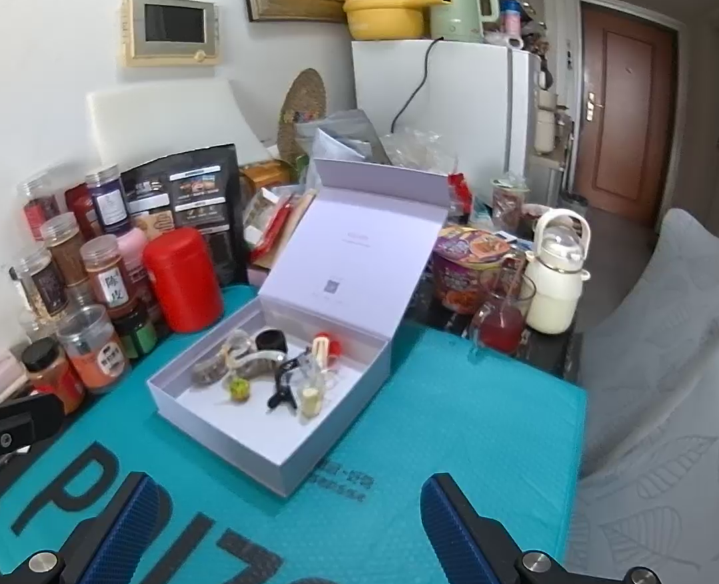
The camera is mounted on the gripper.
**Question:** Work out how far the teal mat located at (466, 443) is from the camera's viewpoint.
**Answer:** Around 43.9 centimeters.

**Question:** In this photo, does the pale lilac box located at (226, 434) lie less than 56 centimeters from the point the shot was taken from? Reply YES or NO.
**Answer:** YES.

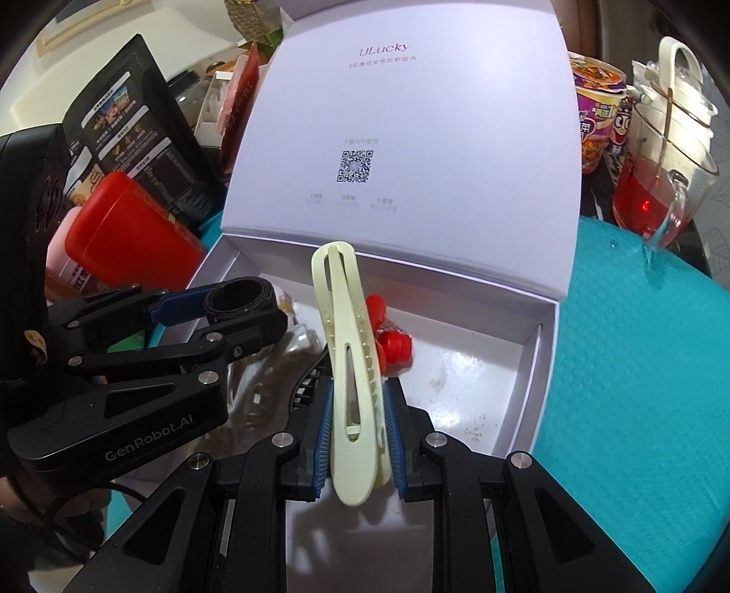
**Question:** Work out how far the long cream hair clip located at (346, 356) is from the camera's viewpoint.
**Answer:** Around 11.7 centimeters.

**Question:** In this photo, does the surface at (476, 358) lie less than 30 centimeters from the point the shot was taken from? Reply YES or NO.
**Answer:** YES.

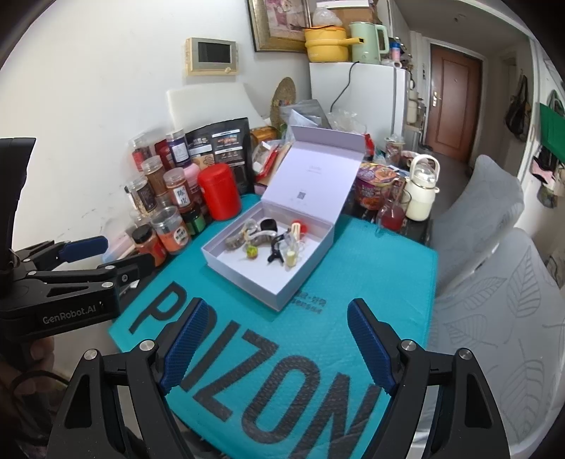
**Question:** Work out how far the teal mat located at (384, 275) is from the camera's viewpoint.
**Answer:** Around 42.9 centimeters.

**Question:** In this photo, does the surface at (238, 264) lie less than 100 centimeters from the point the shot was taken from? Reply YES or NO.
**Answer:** YES.

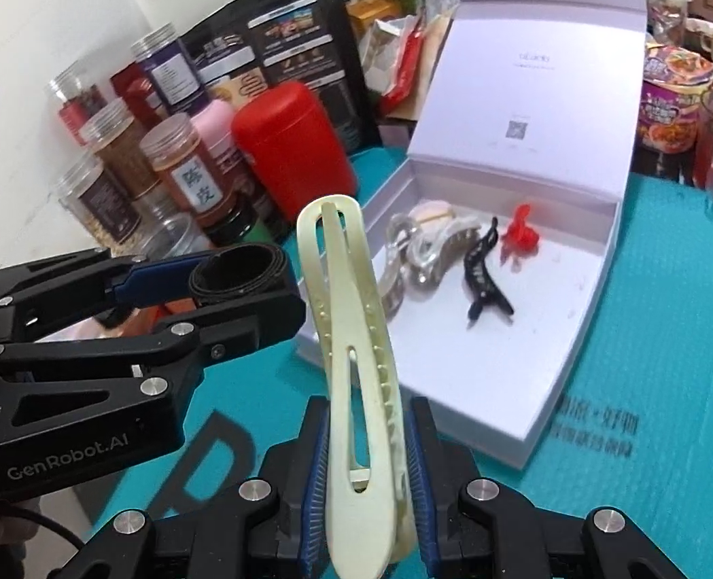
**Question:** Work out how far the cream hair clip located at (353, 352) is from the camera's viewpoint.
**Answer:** Around 12.3 centimeters.

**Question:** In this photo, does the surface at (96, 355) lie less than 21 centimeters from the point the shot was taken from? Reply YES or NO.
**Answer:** YES.

